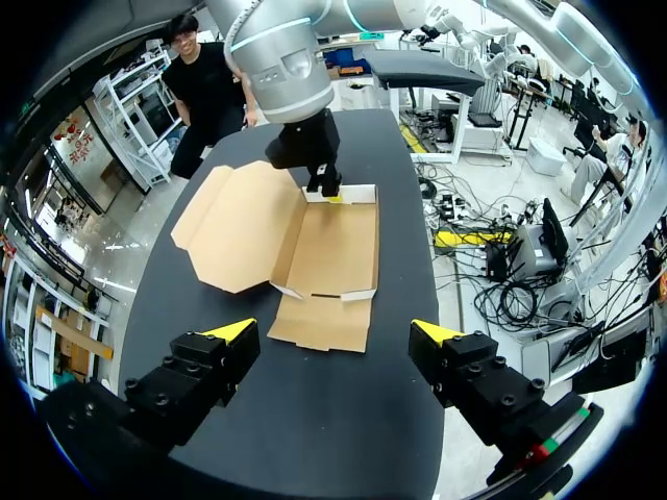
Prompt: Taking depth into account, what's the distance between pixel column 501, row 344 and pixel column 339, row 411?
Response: 93.6 centimeters

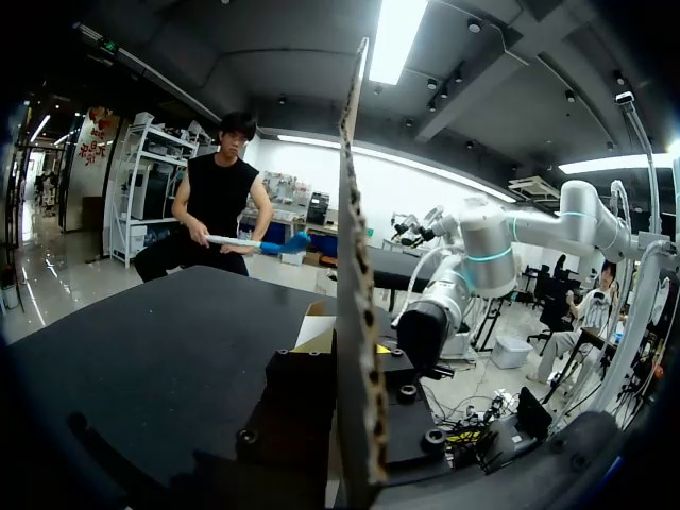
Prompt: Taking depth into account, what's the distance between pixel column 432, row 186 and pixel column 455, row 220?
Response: 408.8 centimeters

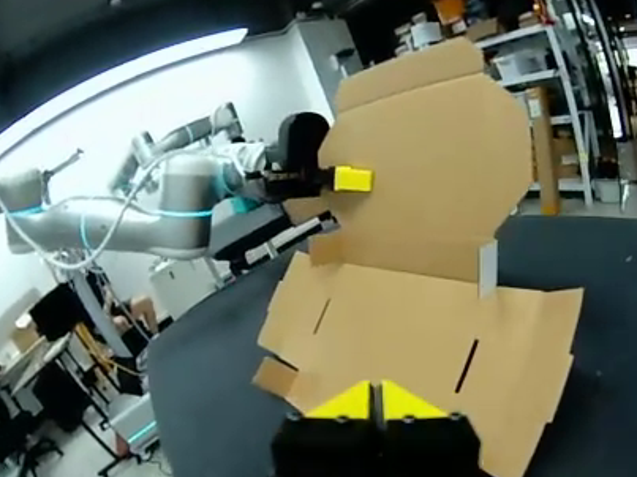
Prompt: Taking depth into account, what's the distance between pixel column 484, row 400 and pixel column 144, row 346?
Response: 207.8 centimeters

